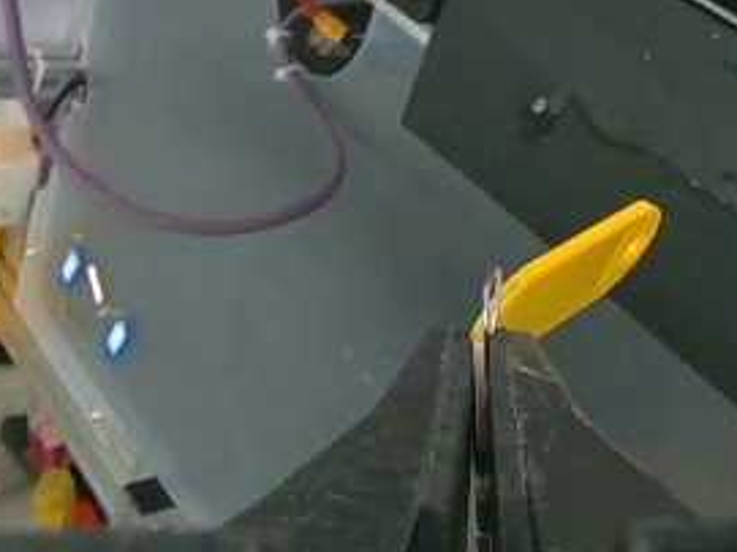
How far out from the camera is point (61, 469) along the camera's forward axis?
2711 millimetres

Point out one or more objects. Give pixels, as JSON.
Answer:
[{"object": "yellow-orange keyring", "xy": [580, 267]}]

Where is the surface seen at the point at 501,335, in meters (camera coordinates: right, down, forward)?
(0.017, 0.007, 0.132)

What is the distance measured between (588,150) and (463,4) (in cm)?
10.8

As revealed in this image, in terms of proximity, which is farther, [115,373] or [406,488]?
[115,373]

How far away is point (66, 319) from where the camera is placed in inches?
36.69

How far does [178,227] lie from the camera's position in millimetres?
763

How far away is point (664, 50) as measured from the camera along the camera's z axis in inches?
17.26

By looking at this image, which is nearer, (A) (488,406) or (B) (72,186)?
(A) (488,406)

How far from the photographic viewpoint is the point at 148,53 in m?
0.781

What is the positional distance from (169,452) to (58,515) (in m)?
1.962

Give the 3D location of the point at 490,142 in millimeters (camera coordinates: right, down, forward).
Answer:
(61, -66, 521)

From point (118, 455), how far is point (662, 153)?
0.572 metres

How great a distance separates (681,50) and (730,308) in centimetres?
11.0

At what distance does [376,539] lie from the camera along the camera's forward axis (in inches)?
2.99

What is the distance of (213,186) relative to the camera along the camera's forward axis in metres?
0.730

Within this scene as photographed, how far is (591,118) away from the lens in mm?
472

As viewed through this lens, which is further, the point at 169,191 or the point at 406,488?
the point at 169,191
